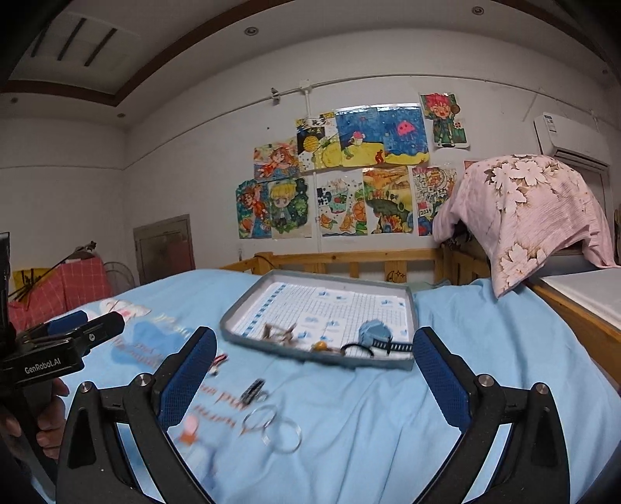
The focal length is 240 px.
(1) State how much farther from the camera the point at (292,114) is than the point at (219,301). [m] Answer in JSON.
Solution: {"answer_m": 0.767}
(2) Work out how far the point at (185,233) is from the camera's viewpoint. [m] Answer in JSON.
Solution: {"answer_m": 1.663}
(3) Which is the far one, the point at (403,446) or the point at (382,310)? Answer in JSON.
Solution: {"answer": "point at (382,310)"}
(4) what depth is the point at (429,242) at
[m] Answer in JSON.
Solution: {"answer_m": 1.160}
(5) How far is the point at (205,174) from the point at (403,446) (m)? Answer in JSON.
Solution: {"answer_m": 1.799}
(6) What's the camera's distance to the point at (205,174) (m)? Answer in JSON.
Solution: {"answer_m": 1.520}
